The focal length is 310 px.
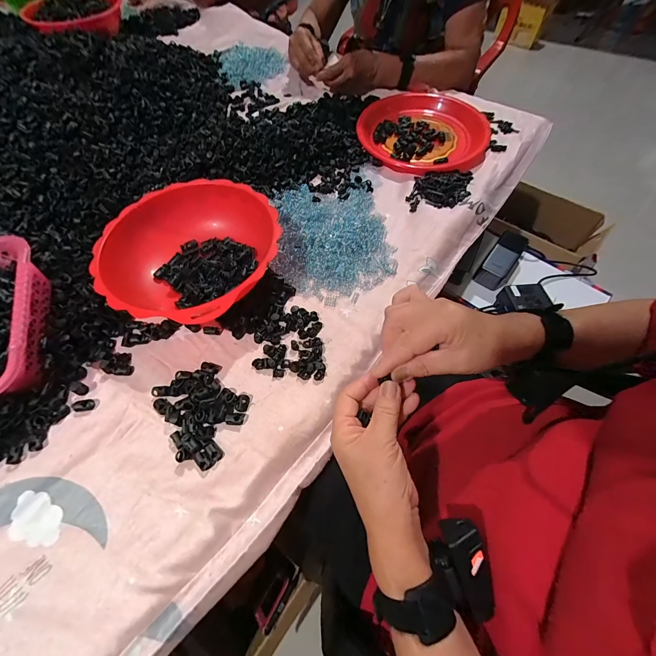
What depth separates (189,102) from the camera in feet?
2.230

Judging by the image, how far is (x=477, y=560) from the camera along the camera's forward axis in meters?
0.254

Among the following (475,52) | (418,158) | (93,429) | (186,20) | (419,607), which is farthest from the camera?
(186,20)

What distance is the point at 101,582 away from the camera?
0.298 meters

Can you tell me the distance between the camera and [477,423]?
37.5cm

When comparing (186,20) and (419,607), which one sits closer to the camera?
(419,607)

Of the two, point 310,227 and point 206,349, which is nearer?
point 206,349

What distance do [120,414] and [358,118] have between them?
2.225ft

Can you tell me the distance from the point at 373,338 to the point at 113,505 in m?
0.353

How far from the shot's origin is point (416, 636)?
0.227 metres

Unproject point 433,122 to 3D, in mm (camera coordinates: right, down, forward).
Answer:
(230, -446, 666)

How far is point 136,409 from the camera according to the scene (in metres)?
0.379

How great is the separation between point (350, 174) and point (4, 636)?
0.735m

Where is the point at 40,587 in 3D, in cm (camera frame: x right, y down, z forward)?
(-27.8, 25.1, 29.6)

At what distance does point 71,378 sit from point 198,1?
142.0 centimetres

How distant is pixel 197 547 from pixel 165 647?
0.087 m

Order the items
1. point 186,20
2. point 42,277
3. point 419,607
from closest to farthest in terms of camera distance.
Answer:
point 419,607, point 42,277, point 186,20

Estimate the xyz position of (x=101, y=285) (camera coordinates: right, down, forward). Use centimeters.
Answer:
(-28.4, -5.3, 38.4)

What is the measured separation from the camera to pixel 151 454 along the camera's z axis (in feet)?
1.169

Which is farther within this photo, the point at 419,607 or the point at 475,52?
the point at 475,52

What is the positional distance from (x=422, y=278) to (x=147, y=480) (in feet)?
1.454

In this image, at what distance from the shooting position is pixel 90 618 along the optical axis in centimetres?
28.4

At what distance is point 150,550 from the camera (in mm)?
311
